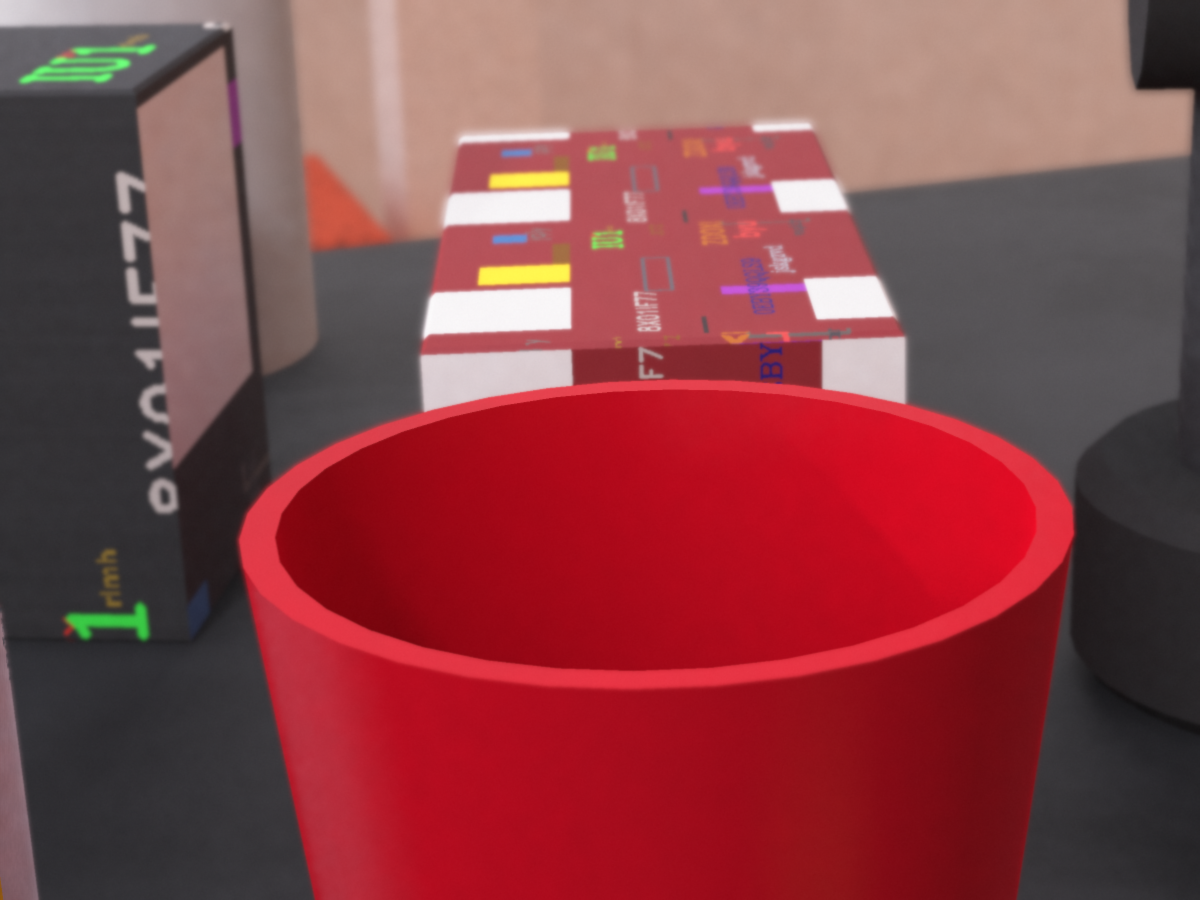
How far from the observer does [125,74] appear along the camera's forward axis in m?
0.393

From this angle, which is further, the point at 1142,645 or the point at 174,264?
the point at 174,264

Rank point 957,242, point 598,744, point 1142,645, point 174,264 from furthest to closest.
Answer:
point 957,242 > point 174,264 > point 1142,645 > point 598,744

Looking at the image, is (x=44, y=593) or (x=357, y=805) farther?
(x=44, y=593)

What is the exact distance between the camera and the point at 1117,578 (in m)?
0.370

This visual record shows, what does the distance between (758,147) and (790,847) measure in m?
0.256

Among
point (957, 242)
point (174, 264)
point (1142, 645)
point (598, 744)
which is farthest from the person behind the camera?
point (957, 242)

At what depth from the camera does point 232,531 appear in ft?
1.435

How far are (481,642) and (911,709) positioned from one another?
0.216 feet

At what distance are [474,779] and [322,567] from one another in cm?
4.2

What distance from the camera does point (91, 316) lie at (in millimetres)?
395

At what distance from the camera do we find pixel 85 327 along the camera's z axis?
39.5cm

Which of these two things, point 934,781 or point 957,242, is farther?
point 957,242

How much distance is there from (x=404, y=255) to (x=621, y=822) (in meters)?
0.469

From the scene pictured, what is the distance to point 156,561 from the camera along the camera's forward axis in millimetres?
408

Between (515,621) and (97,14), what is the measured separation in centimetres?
30.5

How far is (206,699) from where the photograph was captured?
39.3cm

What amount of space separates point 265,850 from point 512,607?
0.394 feet

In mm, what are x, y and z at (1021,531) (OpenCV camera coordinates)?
(36, 7, 211)

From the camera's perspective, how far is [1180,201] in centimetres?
66.4

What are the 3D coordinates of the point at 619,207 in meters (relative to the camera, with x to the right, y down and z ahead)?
(0.003, -0.038, 0.389)

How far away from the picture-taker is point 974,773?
19.1 centimetres

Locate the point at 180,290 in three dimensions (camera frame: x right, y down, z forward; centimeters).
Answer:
(-6.9, -2.6, 40.5)
